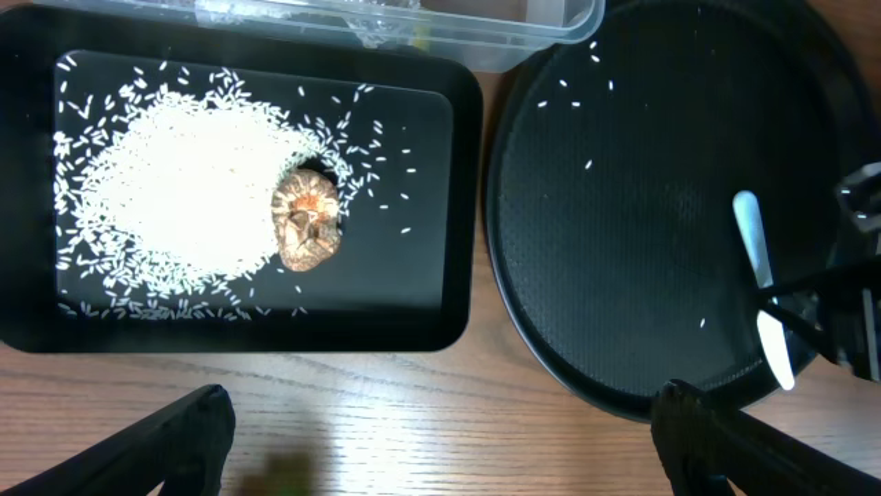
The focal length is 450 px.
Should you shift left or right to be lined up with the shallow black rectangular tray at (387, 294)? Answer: left
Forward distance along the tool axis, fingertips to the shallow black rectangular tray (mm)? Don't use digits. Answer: two hundred four millimetres
